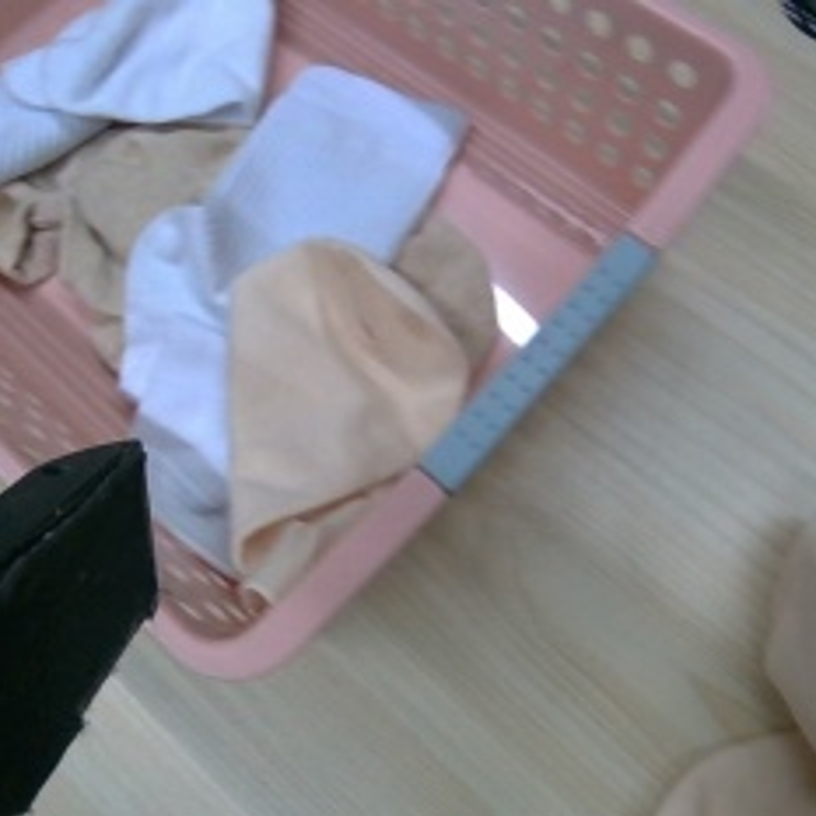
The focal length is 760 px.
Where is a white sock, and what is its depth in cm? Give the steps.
Pixel: (152, 61)
Endpoints: (5, 63), (267, 63)
Apparent size = 267 - 5 = 262 px
True size ≈ 10.4 cm
Distance = focal length * true size / apparent size = 760 * 10.4 / 262 = 30.2 cm
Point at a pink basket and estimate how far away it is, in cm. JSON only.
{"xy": [611, 96], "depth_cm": 24.4}
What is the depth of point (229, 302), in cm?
24.7
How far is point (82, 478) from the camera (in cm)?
7.7
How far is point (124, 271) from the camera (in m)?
0.27
